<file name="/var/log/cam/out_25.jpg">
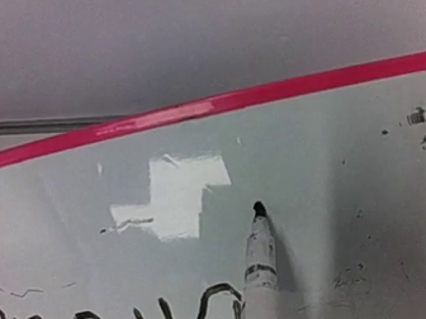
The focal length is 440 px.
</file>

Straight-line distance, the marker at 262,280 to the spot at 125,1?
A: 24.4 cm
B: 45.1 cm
B: 45.1 cm
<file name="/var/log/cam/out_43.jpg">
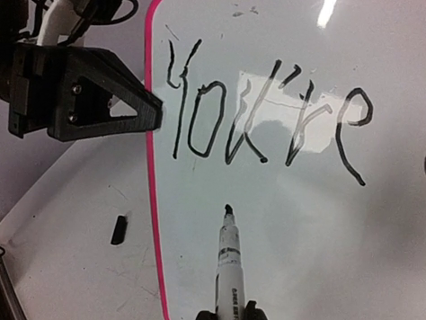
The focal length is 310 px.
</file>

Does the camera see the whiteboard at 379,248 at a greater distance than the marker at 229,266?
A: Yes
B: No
A: Yes
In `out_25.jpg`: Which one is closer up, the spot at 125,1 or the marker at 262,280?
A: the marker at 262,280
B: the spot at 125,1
A: the marker at 262,280
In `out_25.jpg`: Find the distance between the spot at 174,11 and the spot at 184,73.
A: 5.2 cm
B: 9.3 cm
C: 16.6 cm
B: 9.3 cm
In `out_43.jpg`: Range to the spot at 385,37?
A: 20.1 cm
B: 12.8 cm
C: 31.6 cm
B: 12.8 cm
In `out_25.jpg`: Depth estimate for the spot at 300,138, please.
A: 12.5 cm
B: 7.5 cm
A: 12.5 cm
